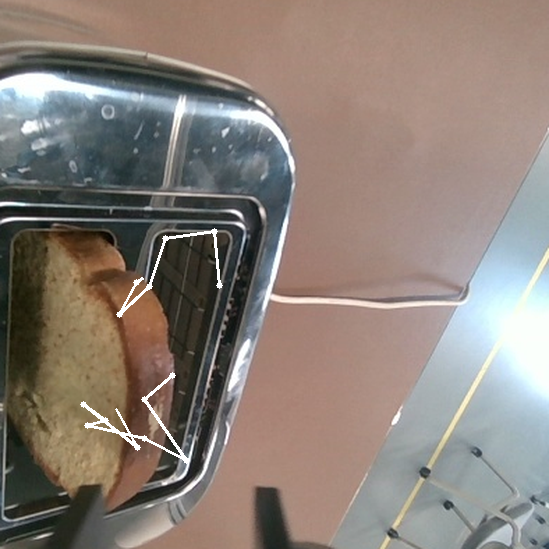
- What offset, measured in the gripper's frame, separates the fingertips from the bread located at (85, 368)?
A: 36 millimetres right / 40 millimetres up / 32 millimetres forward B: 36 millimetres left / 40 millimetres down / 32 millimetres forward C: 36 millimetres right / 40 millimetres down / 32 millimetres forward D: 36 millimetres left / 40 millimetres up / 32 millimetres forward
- D
